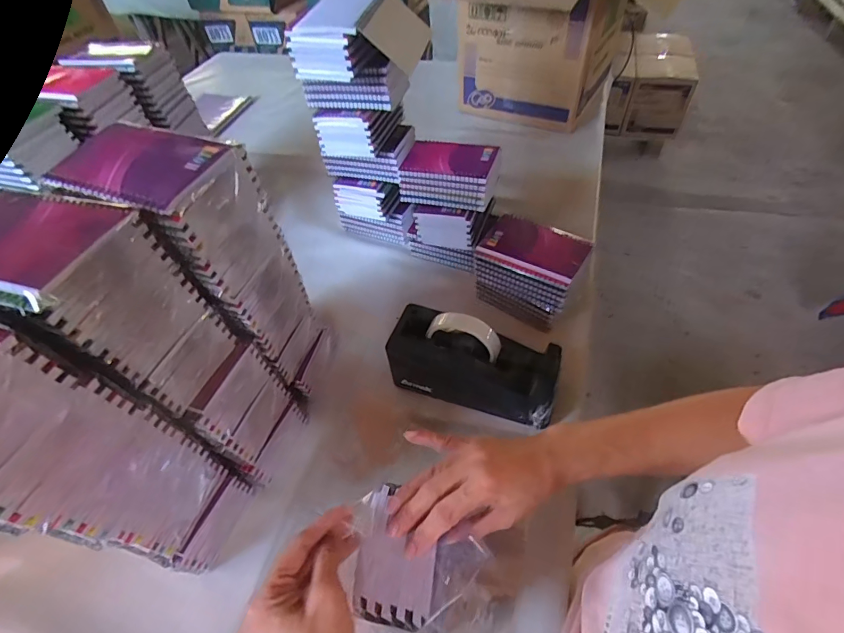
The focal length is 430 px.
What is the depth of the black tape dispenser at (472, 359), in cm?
52.7
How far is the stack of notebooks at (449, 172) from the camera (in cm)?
62.8
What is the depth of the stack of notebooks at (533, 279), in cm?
60.2
